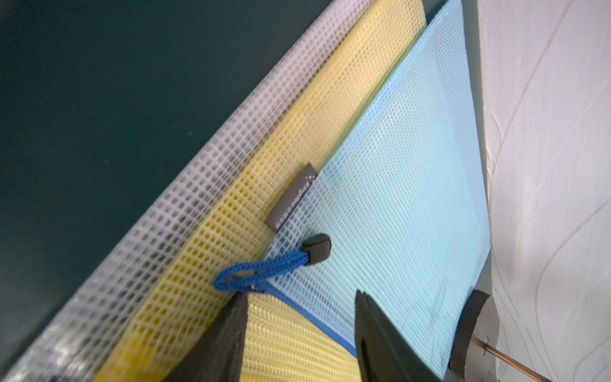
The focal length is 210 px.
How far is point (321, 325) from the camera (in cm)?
12.5
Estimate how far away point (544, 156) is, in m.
0.246
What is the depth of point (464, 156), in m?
0.217
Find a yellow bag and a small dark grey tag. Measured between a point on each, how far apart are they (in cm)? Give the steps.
Yellow bag: at (264, 158), depth ≈ 8.9 cm
Small dark grey tag: at (293, 197), depth ≈ 9.8 cm
Gap in the image plane ≈ 2.0 cm
Depth gap = 9.8 − 8.9 = 0.9 cm
Straight-line distance = √(gap in the image plane² + depth gap²) = √(2.0² + 0.9²) = 2.2 cm
